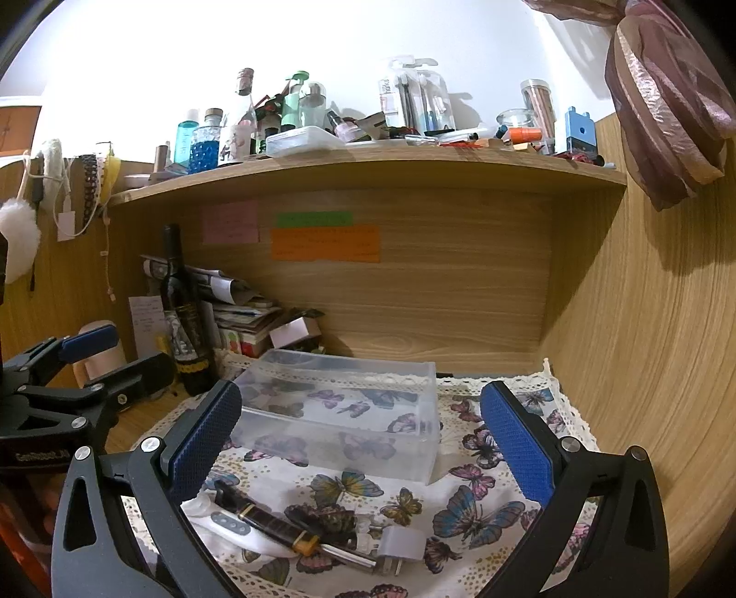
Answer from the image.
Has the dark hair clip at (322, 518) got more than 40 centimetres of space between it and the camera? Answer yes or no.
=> No
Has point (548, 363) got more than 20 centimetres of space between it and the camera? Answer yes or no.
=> Yes
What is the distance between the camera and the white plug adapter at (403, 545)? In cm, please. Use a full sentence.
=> Judging by eye, the white plug adapter at (403, 545) is 16.8 centimetres from the camera.
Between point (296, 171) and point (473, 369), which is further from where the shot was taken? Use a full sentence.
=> Looking at point (473, 369) and point (296, 171), the one further back is point (473, 369).
